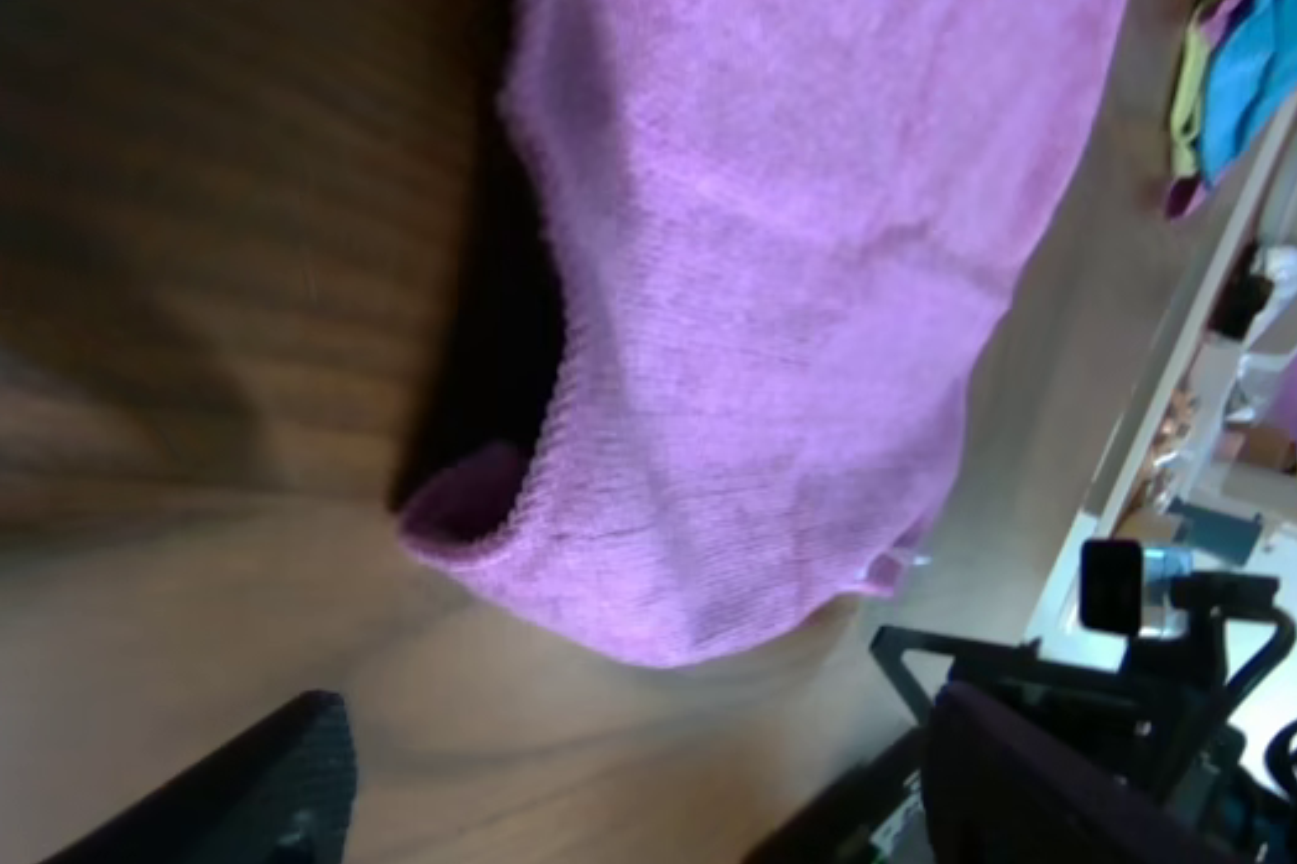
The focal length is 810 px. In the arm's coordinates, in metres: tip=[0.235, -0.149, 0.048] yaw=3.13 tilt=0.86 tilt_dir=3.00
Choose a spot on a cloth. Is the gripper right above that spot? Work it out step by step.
Cloth: pixel (800, 152)
Where the gripper would land: (336, 518)
Gap right in the picture ≈ 0.124 m
Gap up in the picture ≈ 0.038 m
Picture right, in the arm's axes = (cos(yaw), sin(yaw)) = (cos(3.13), sin(3.13)) = (-1.000, 0.012)
Picture up, in the arm's axes = (-sin(yaw), cos(yaw)) = (-0.012, -1.000)
Move = gap right · picture right + gap up · picture up = 0.124 · (-1.000, 0.012) + 0.038 · (-0.012, -1.000) = (-0.124, -0.037) m
New position = tip + move = (0.235, -0.149) + (-0.124, -0.037) = (0.111, -0.186) m
Distance to move = √((-0.124)² + (-0.037)²) = 0.129 m
Lined up (within 0.02 m)? 0.129 ≥ 0.02, so no
